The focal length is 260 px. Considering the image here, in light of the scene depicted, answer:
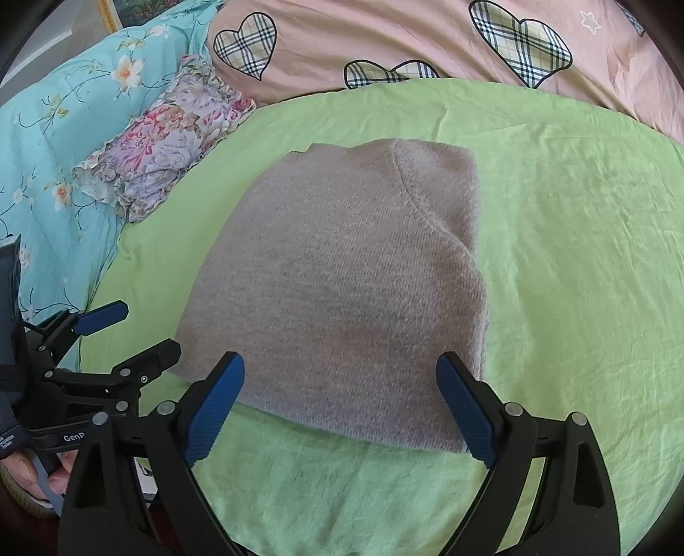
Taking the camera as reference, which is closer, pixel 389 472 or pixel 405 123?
pixel 389 472

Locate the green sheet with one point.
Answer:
[577,257]

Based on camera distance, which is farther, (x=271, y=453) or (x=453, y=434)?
(x=271, y=453)

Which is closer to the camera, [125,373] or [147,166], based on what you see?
[125,373]

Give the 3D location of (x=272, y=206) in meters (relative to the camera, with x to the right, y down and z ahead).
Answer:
(-0.058, -0.067, 0.215)

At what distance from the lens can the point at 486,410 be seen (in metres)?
0.069

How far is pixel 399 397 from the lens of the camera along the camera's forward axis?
13.0 cm

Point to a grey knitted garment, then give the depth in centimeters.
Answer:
(351, 291), 16.0 centimeters

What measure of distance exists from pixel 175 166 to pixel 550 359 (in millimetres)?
702

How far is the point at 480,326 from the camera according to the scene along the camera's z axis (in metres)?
0.126

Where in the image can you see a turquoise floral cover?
(56, 141)

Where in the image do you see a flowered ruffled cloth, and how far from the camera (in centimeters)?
(171, 133), 44.1 centimeters

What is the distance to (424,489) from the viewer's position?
11.9 cm

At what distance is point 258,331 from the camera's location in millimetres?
167

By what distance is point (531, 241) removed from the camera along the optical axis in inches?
7.96

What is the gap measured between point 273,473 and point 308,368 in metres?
0.084

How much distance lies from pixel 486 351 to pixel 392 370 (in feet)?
0.265

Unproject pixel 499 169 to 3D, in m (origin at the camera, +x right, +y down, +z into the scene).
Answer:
(0.198, -0.142, 0.262)

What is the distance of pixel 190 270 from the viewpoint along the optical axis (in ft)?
0.950

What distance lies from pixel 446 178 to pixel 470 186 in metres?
0.022

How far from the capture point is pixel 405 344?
0.461 ft
